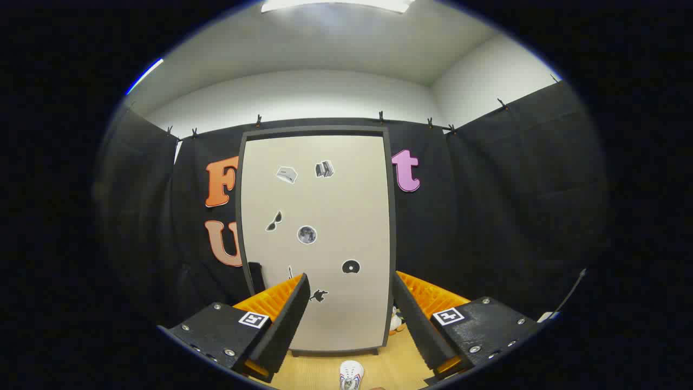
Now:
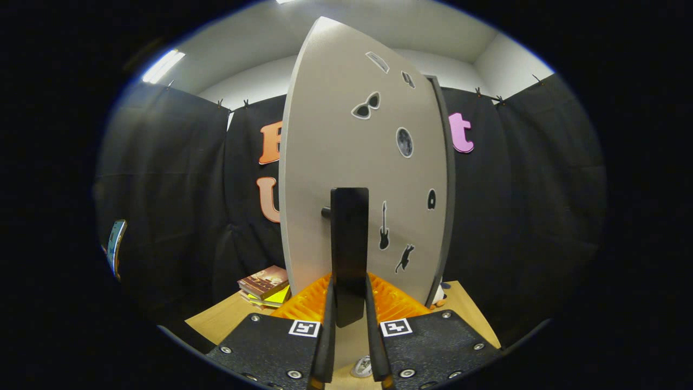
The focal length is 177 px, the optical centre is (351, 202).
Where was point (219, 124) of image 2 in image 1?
[167, 155]
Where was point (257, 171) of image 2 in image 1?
[205, 214]
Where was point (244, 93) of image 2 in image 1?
[192, 120]
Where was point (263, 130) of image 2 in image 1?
[209, 168]
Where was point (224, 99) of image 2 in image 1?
[173, 126]
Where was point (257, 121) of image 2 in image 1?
[204, 156]
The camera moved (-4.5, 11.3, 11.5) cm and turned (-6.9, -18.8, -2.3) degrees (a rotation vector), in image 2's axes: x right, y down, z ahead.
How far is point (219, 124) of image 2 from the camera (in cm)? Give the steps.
Same point in image 1: (167, 155)
Lens distortion: too large to triangulate
Depth by eye ≈ 88.3 cm
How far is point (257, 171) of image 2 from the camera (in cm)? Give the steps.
Same point in image 1: (205, 214)
Lens distortion: too large to triangulate
Depth by eye ≈ 91.4 cm
